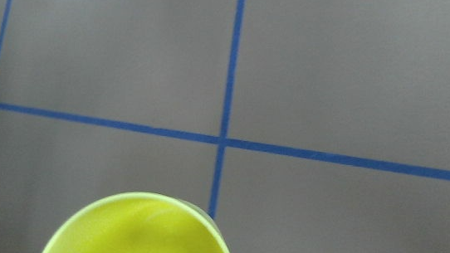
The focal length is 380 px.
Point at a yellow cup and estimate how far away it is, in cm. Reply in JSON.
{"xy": [127, 233], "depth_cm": 20.3}
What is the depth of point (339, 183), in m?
0.42
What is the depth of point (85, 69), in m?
0.56
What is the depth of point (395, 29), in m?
0.43
